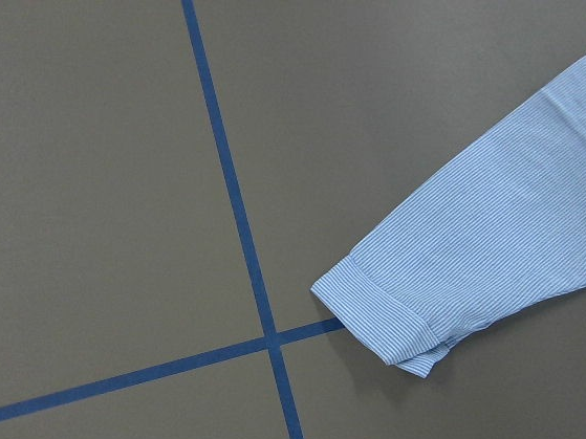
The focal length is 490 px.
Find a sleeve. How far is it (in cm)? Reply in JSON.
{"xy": [536, 214], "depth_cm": 41.9}
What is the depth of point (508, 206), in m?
0.418
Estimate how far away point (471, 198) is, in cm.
41.6
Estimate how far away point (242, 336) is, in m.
0.381
